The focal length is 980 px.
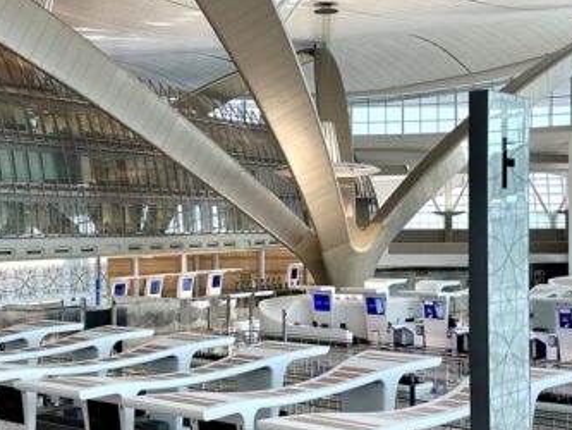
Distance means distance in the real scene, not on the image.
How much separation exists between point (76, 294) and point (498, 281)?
36.9 metres

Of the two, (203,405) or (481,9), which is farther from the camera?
(481,9)

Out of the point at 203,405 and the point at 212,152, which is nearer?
the point at 203,405

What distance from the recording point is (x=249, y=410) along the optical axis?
13.7m

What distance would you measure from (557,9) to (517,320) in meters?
36.0

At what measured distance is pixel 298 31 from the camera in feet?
150

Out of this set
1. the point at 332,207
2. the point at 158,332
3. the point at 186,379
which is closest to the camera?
the point at 186,379

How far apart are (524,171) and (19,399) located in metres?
11.4

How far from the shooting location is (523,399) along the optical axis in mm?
8152

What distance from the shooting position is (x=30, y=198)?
39933 mm

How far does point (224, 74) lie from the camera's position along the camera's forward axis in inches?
2237

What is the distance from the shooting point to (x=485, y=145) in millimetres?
7631

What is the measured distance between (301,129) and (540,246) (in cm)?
3472

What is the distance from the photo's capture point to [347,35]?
47.6 meters

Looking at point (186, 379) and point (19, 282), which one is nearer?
point (186, 379)

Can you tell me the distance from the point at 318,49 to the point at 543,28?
11.3 metres

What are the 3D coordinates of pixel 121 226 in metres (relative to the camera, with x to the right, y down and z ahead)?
(-7.47, 0.51, 44.06)

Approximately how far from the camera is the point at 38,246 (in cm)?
3975

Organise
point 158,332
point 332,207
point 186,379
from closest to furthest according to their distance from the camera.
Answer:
point 186,379
point 158,332
point 332,207

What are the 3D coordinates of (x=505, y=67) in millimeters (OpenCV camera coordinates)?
(12614, -8435, 57404)

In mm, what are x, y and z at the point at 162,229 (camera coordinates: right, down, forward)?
(-5909, 705, 46513)

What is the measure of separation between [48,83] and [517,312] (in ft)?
124

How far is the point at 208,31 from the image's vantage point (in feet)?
145
